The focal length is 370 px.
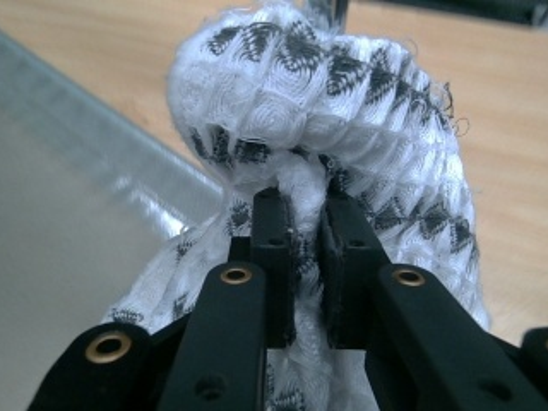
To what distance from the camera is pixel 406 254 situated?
0.339 ft

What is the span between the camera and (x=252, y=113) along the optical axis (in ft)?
0.296

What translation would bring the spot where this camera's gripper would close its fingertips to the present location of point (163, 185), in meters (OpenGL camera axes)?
(-0.071, 0.018, -0.100)

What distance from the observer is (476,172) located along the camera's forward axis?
220 millimetres

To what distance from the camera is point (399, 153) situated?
10.3cm

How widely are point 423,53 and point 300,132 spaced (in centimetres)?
22.8

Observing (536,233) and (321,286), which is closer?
(321,286)

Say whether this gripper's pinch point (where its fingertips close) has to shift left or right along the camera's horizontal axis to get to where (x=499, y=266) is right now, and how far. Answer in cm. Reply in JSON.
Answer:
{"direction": "right", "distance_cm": 10.7}

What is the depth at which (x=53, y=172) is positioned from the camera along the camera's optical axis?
0.713 feet

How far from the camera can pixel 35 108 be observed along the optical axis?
24.3 cm

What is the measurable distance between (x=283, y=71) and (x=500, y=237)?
0.168 meters

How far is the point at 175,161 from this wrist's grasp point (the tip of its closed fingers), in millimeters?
132

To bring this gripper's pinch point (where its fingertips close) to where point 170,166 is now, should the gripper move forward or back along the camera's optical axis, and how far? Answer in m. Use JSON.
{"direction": "forward", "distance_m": 0.107}

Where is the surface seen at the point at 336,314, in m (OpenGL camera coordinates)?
(0.013, -0.023, -0.079)

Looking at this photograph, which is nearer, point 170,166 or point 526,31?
point 170,166

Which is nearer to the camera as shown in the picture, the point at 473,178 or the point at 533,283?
the point at 533,283

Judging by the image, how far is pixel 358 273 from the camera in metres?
0.077

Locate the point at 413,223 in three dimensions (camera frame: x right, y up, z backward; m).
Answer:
(0.041, -0.005, -0.108)

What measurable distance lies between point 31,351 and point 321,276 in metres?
0.152

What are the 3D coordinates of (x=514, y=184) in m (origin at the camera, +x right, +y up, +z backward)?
(0.139, 0.012, -0.215)

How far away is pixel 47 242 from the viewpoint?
194mm

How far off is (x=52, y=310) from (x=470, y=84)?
0.946ft

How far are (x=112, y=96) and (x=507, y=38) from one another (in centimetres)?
29.5

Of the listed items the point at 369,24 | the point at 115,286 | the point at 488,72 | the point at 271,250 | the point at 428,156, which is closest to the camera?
the point at 271,250

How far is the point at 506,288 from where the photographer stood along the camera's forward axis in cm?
18.4

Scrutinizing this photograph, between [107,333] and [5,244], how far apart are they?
17.6cm

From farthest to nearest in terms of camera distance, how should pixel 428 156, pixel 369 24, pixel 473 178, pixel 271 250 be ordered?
pixel 369 24 → pixel 473 178 → pixel 428 156 → pixel 271 250
